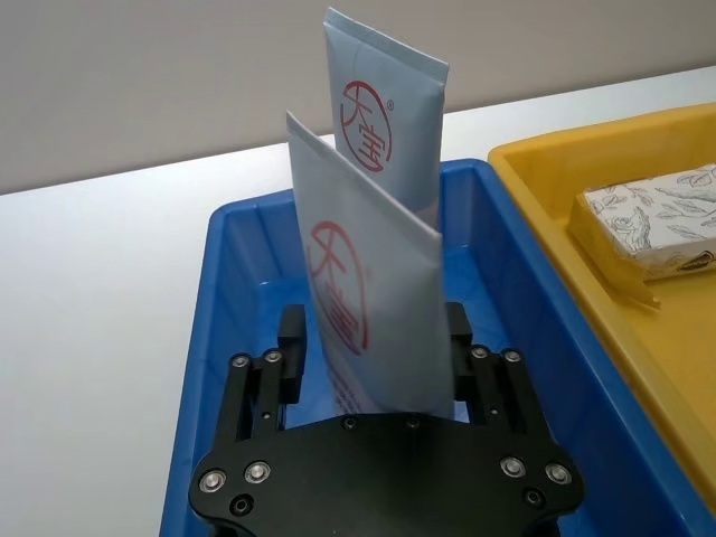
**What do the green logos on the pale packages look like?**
The logos are red, not green.

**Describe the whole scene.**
A black two-fingered gripper is over a blue bin on a white surface, with two pale tube-like packages with red markings in front of it. To the right is a yellow bin holding a small box with a black-and-white leafy pattern. A plain beige-grey wall is in the background.

**For this image, determine the depth of the point at [201, 57]. Use millimeters. Tell me briefly.**
Depth: 383 millimetres.

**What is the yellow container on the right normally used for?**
It is normally used for holding or sorting items.

**is the camera less than 200 millimetres away from the blue bin @ [224, 303]
Write 1 for yes and 0 for no.**
0

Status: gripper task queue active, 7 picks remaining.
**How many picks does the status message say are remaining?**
The status message says 7 picks are remaining.

**Given the point at [357, 25] and the point at [224, 360], return the one farther from the camera. Answer in a sentence.**
I think the point at [224, 360].

**How far from the point at [357, 25] is the blue bin @ [224, 303]? Use millimeters. Answer in a sentence.**
The distance is about 163 millimetres.

